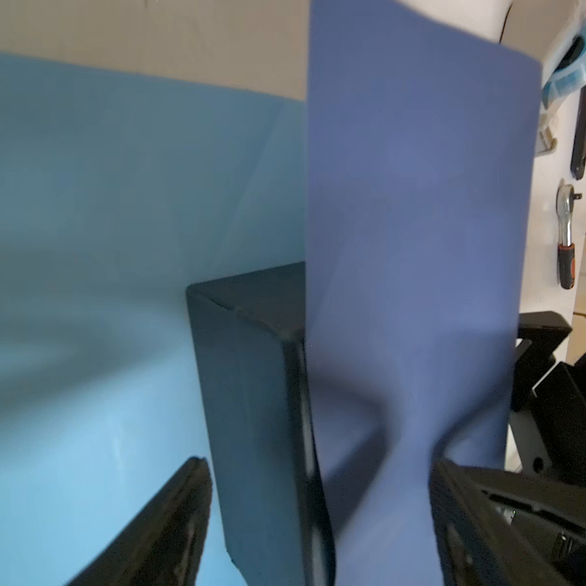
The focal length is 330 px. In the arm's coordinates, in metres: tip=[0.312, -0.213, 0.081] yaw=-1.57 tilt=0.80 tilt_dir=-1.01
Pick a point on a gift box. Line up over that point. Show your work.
Gift box: pixel (251, 406)
Going straight down, the gripper lands at: (320, 482)
Offset right in the image ≈ -0.008 m
Offset up in the image ≈ 0.015 m
Image right, in the arm's axes = (cos(yaw), sin(yaw)) = (cos(-1.57), sin(-1.57)) = (0.001, -1.000)
Image up, in the arm's axes = (-sin(yaw), cos(yaw)) = (1.000, 0.001)
Move = offset right × image right + offset up × image up = -0.008 × (0.001, -1.000) + 0.015 × (1.000, 0.001) = (0.015, 0.008) m
Goal = tip + move = (0.312, -0.213) + (0.015, 0.008) = (0.327, -0.205) m
Length of the move = √(0.015² + 0.008²) = 0.017 m
Already lined up (within 0.02 m)? 0.017 < 0.02, so yes
